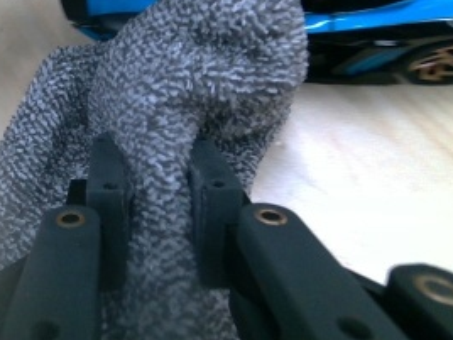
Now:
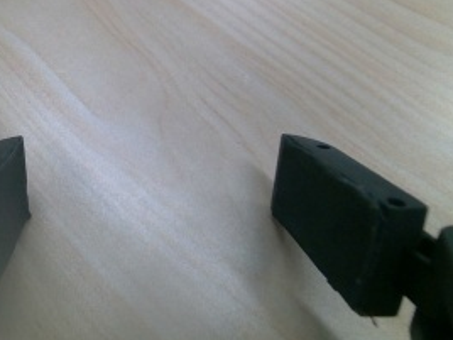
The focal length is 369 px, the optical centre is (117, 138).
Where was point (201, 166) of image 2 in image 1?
out of view
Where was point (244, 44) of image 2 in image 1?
out of view
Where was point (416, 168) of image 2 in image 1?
out of view
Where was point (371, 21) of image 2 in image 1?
out of view
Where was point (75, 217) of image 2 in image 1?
out of view
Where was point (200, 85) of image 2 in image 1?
out of view
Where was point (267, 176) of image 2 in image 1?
out of view
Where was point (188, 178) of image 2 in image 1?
out of view
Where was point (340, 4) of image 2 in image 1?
out of view
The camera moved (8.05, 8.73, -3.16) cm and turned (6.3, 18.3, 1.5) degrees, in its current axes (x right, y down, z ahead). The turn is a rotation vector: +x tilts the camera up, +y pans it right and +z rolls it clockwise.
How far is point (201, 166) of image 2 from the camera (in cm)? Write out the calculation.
Match in image 1: out of view, so can't triangulate
Depth ≈ 11.1 cm
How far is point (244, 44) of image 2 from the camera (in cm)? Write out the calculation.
Match in image 1: out of view, so can't triangulate
Depth ≈ 13.5 cm
